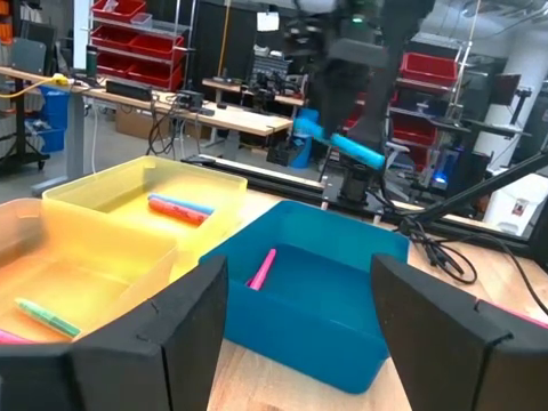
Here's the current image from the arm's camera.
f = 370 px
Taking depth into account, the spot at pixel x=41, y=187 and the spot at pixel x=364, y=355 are 2851 mm apart.
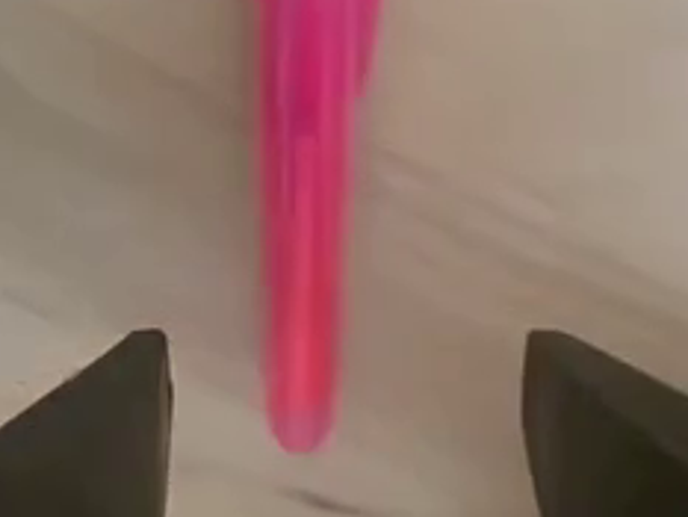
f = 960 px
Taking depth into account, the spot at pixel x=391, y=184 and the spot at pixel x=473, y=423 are 42 mm apart.
